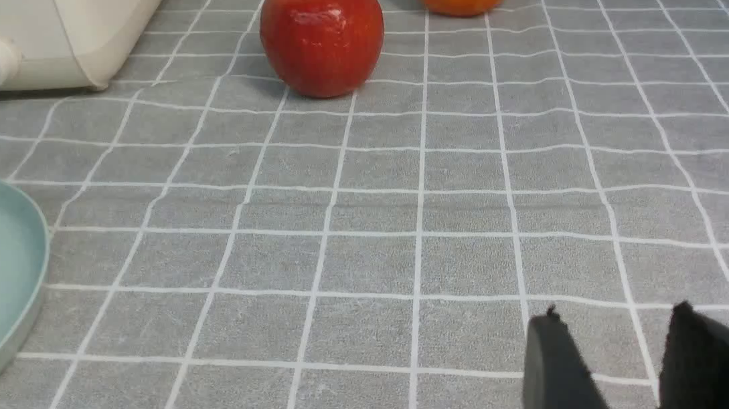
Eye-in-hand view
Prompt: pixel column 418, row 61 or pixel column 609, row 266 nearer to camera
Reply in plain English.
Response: Of pixel column 418, row 61 and pixel column 609, row 266, nearest the camera position is pixel column 609, row 266.

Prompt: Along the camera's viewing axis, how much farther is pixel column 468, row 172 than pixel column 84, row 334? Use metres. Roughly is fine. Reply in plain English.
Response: Pixel column 468, row 172 sits deeper in the scene than pixel column 84, row 334, by 0.07 meters.

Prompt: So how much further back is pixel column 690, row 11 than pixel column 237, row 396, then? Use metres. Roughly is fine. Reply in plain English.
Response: The additional distance from the camera to pixel column 690, row 11, beyond pixel column 237, row 396, is 0.24 meters.

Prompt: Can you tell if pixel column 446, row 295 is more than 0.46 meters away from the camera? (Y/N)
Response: N

